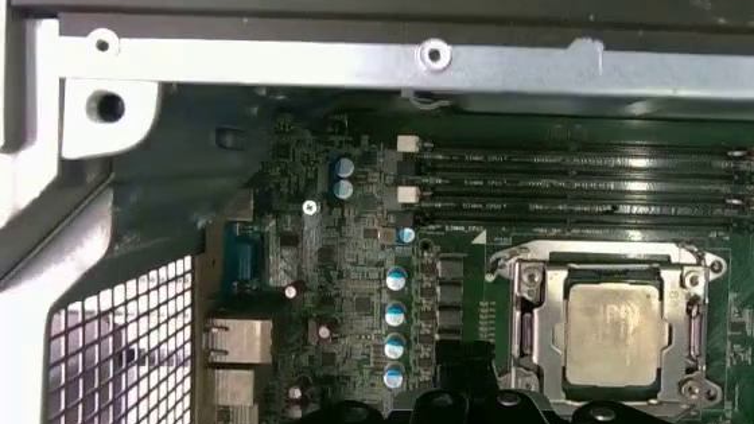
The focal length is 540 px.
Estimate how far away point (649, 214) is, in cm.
22.9
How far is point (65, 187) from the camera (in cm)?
8.6
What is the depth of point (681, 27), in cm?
8.0
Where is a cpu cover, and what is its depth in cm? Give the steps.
Pixel: (606, 263)
Endpoints: (507, 326), (705, 332)
Apparent size = sqrt((705 - 507)^2 + (332 - 326)^2) = 198 px
Actual size ≈ 8.4 cm
Distance from the camera = focal length * actual size / apparent size = 540 * 8.4 / 198 = 22.9 cm
